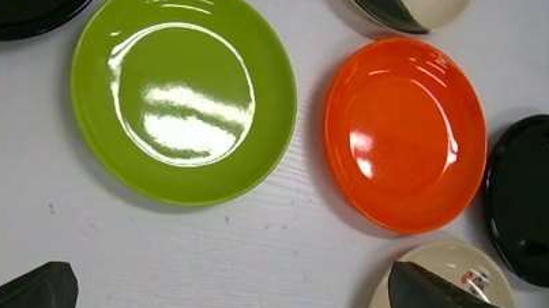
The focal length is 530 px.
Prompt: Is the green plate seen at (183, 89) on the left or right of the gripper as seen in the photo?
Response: left

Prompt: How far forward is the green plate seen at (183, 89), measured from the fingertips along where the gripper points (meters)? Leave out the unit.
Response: 0.208

